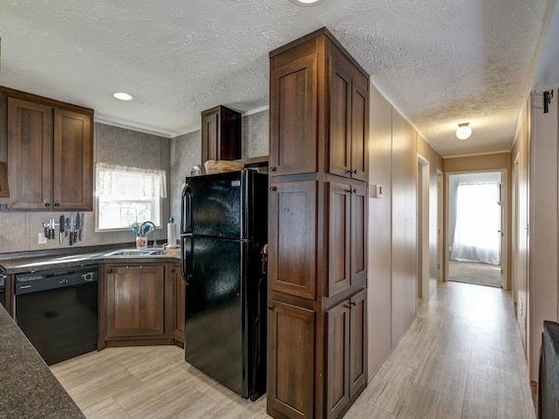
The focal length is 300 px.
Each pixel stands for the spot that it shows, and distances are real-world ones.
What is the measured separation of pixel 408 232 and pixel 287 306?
7.21 feet

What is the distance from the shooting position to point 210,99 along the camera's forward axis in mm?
2825

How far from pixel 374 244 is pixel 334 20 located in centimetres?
167

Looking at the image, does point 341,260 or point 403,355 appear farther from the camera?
point 403,355

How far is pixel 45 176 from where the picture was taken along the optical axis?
8.86ft

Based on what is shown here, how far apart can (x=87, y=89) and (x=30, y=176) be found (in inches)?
37.9

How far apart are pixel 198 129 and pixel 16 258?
7.70 feet

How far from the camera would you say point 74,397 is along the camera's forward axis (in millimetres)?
2145

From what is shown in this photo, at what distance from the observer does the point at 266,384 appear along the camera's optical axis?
2257mm

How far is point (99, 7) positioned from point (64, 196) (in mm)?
1993

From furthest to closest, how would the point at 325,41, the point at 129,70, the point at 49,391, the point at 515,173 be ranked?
1. the point at 515,173
2. the point at 129,70
3. the point at 325,41
4. the point at 49,391

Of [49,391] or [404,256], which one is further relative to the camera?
[404,256]

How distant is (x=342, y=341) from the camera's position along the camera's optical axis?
1.99 metres

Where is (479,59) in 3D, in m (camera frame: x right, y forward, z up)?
(1.37, 2.11, 1.03)

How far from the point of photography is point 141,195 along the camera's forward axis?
379 cm

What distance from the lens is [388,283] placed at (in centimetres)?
286

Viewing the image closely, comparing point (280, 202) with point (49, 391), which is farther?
point (280, 202)

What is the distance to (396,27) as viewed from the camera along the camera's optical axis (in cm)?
172

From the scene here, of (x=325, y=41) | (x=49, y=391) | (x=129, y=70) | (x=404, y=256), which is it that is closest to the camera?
(x=49, y=391)

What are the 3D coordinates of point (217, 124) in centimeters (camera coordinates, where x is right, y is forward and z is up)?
(-64, 300, 87)

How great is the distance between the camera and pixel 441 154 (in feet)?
18.0

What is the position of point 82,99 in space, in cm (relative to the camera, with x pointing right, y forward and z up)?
(-191, 278, 106)

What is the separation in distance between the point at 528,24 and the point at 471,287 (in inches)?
190
